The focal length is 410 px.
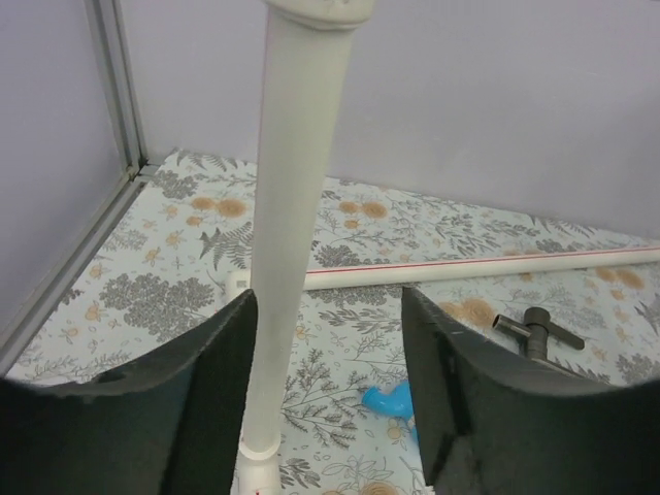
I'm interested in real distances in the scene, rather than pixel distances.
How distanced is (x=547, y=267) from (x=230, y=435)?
1.885ft

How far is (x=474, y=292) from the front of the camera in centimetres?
53.5

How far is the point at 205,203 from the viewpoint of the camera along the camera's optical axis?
1.885 feet

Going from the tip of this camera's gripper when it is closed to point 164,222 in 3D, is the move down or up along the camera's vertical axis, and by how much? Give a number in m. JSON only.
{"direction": "up", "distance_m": 0.055}

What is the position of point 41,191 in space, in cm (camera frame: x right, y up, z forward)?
(-34.5, 6.7, 46.8)

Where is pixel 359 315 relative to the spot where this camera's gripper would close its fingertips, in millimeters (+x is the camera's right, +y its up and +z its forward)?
(29, -59, 328)

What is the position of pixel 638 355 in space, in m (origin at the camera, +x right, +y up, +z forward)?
(0.382, -0.135, 0.504)

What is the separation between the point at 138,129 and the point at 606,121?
27.66 inches

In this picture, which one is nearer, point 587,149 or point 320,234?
point 320,234

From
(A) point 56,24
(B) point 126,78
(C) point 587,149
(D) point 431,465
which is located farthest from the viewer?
(C) point 587,149

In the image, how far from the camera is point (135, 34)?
53.8 centimetres

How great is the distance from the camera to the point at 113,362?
0.387 metres

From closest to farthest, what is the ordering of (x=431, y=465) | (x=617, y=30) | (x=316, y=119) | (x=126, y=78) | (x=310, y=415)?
(x=431, y=465), (x=316, y=119), (x=310, y=415), (x=617, y=30), (x=126, y=78)

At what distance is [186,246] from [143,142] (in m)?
0.250

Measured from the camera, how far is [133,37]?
54.1 cm

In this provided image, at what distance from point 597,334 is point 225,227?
508 millimetres

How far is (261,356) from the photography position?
0.701 ft

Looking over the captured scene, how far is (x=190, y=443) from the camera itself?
7.8 centimetres

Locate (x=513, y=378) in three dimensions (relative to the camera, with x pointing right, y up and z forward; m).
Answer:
(0.031, -0.023, 0.070)

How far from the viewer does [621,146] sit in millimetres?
608

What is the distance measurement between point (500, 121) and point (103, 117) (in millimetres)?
573

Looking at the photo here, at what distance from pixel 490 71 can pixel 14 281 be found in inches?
25.23

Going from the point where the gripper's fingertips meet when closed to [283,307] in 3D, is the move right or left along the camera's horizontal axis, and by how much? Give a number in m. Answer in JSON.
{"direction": "left", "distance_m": 0.023}

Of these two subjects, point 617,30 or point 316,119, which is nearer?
point 316,119

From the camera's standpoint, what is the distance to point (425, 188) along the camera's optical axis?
0.678 meters

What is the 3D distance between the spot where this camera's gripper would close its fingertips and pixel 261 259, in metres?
0.039

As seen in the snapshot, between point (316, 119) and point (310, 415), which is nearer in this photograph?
point (316, 119)
